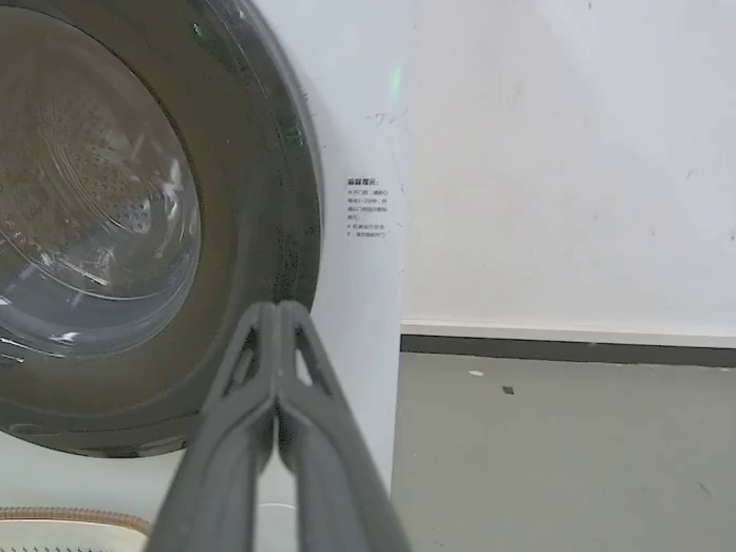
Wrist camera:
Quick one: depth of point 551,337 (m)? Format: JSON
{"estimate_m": 1.026}

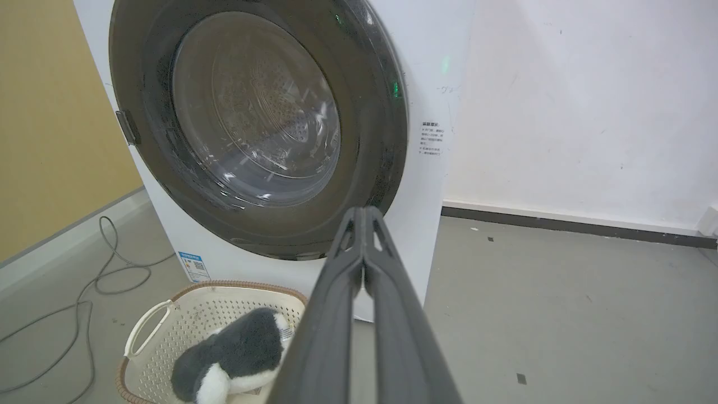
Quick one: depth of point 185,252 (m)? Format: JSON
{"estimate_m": 0.676}

